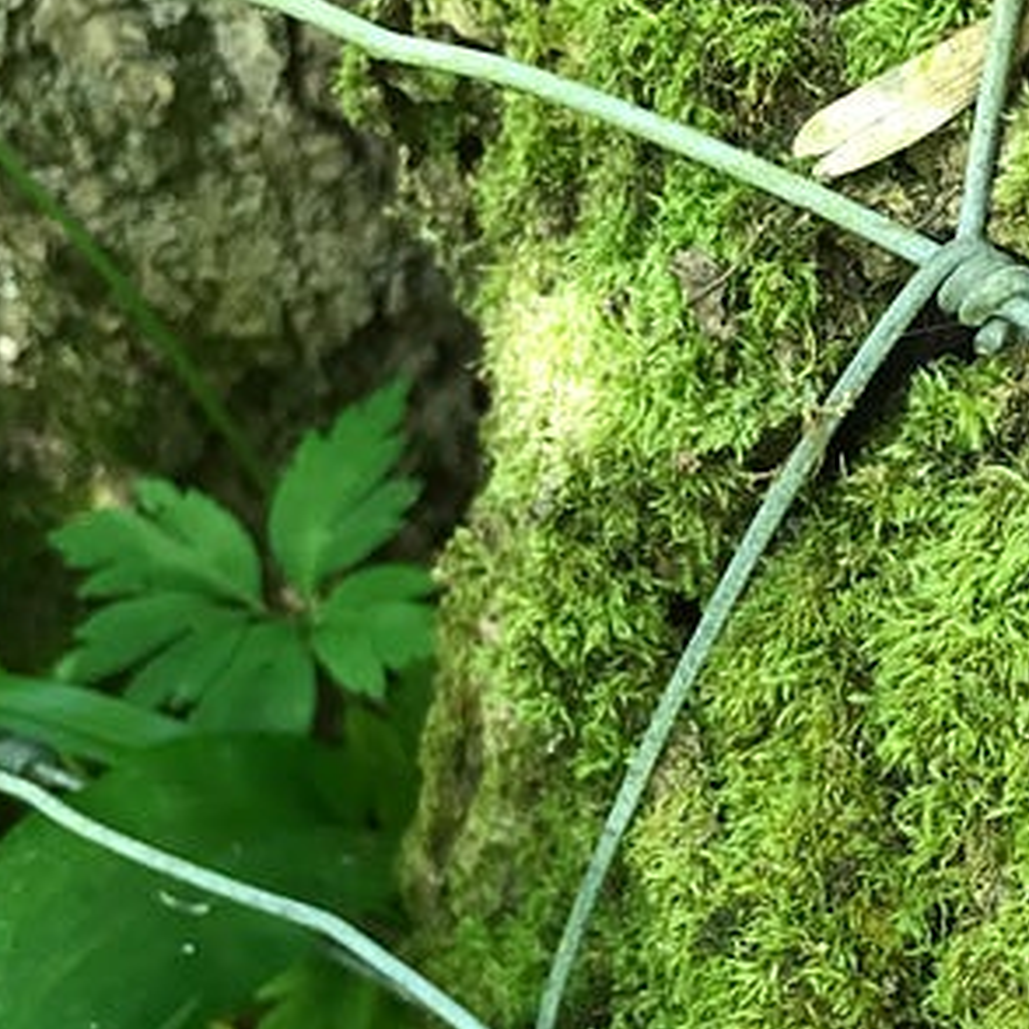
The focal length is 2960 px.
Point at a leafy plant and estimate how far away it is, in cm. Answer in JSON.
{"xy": [229, 603], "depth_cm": 51.0}
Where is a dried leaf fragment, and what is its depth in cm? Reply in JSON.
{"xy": [911, 96], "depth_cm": 35.4}
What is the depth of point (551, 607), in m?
0.40
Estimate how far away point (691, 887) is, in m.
0.38
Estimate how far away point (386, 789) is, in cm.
49.5
